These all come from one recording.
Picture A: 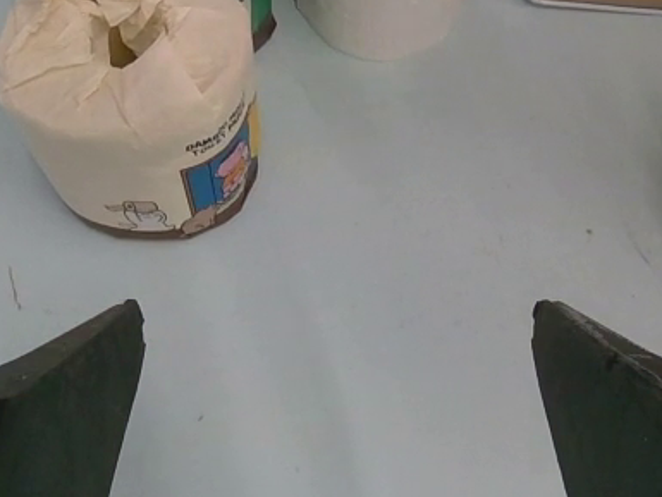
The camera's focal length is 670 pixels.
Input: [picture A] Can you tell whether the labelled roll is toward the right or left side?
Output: left
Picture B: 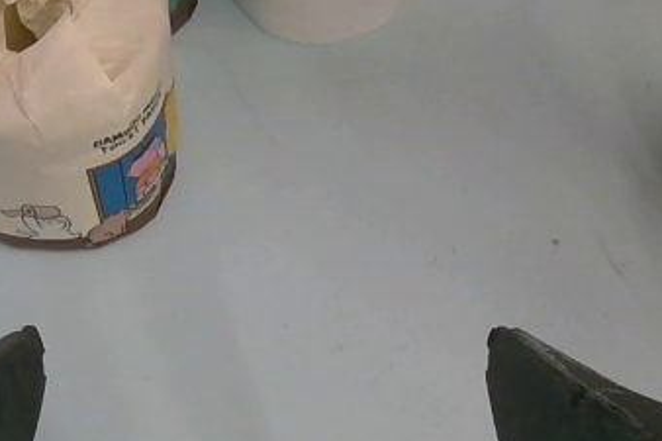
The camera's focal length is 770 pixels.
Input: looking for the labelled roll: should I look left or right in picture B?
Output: left
